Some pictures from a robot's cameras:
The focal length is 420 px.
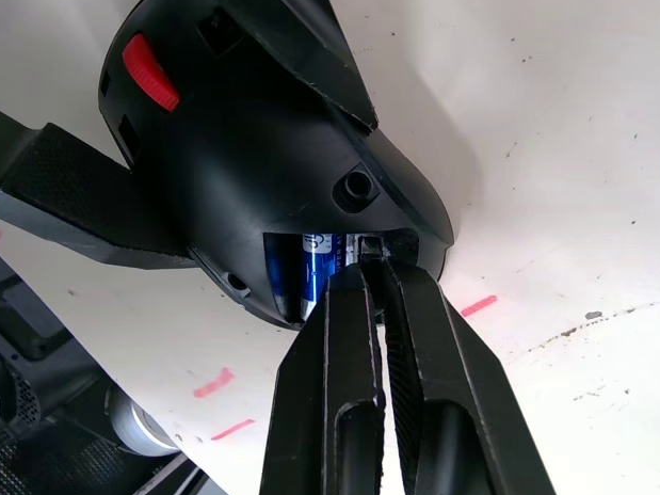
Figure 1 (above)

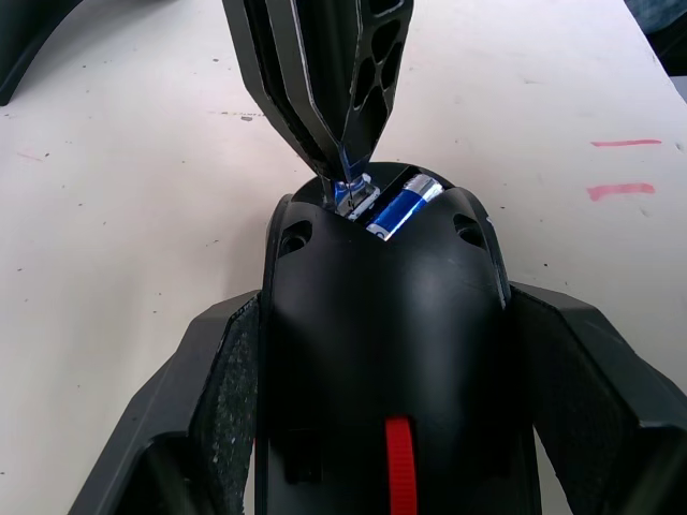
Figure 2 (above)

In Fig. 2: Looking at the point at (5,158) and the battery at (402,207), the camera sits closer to the battery at (402,207).
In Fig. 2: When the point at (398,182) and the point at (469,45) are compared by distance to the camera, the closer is the point at (398,182).
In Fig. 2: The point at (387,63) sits 0.085m from the camera.
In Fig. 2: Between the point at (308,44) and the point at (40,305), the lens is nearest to the point at (308,44).
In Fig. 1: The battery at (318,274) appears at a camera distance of 0.109m.
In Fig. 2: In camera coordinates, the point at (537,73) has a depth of 0.173m.
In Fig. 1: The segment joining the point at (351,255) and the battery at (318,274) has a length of 0.010m.
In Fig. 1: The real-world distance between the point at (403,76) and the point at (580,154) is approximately 0.047m.
